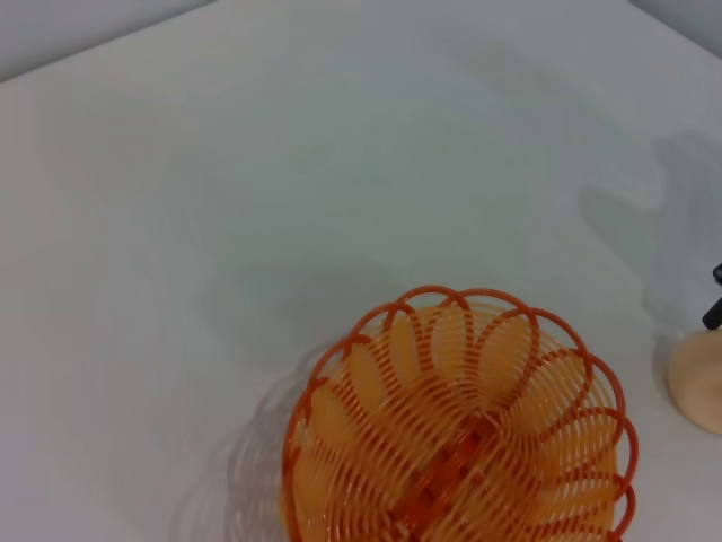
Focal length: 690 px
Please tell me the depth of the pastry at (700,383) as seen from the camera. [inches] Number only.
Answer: 15.3
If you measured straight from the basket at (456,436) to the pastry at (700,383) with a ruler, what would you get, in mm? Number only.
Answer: 170
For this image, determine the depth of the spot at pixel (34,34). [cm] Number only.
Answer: 39.3
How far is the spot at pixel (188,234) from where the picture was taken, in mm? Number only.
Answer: 354
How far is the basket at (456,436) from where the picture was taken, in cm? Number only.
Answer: 30.6
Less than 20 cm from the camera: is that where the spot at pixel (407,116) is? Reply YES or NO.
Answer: NO
